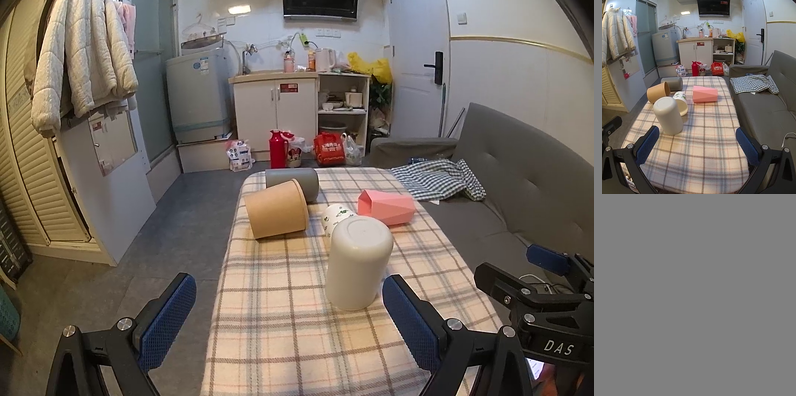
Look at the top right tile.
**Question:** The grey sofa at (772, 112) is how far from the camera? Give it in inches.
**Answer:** I'd say 21.6 inches.

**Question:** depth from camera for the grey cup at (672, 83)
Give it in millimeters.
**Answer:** The camera is 437 millimeters from the grey cup at (672, 83).

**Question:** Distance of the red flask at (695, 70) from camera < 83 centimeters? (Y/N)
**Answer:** N

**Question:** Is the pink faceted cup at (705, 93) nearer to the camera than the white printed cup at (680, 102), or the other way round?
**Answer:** The white printed cup sits closer.

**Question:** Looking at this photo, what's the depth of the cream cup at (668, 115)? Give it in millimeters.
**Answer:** About 218 millimeters from the camera.

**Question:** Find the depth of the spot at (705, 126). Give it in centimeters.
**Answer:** Approximately 28.5 centimeters.

